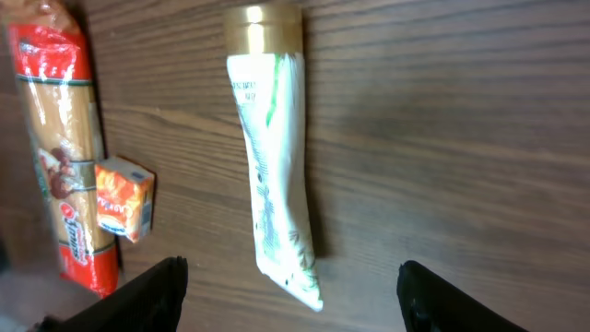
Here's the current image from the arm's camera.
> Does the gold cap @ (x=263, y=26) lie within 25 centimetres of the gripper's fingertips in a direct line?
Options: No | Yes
Yes
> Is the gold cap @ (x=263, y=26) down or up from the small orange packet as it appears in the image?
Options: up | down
up
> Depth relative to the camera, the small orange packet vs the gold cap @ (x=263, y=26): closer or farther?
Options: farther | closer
farther
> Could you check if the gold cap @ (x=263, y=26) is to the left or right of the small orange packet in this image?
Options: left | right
right
